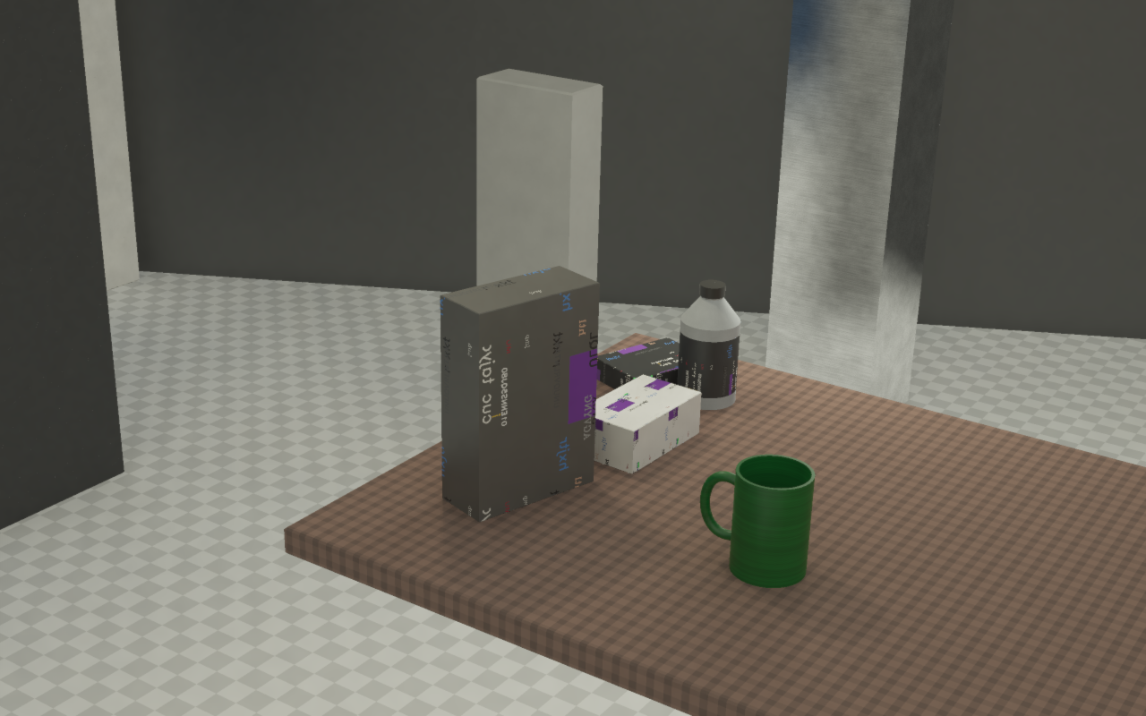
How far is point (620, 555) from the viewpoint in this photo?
1.51 m

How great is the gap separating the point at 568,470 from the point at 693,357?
0.27 metres

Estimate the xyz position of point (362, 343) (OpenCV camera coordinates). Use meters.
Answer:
(-0.586, -0.041, 4.331)

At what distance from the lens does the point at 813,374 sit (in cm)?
386.7

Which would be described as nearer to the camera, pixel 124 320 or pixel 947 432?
pixel 947 432

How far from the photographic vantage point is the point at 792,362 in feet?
12.76

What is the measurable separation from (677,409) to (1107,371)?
2.88 metres

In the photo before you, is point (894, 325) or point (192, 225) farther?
point (192, 225)

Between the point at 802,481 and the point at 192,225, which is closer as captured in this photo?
the point at 802,481

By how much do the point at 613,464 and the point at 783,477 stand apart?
0.811ft

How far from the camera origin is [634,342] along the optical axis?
201.8 cm

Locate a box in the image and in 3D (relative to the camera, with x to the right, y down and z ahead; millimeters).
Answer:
(644, 422), at (76, 69, 1668)

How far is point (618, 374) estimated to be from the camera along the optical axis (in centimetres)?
186.2

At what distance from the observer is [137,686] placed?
2.80m

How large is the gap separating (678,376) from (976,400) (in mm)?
2408

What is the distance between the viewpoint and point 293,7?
445.5cm

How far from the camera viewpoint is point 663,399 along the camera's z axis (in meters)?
1.73

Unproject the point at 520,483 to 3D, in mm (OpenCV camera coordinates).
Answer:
(-53, 128, 1581)
